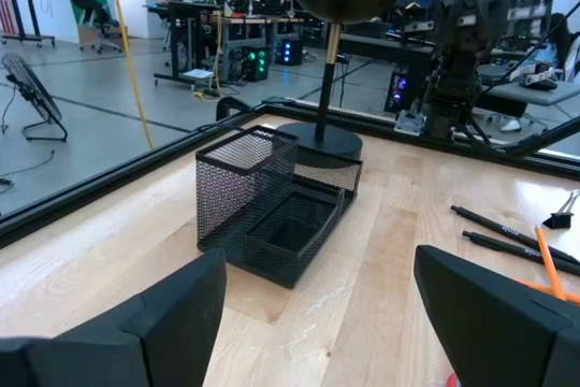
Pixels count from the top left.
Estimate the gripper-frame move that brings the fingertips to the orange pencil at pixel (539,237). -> 0.282m right, then 0.124m down, then 0.264m forward
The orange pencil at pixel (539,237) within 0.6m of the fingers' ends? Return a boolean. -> True
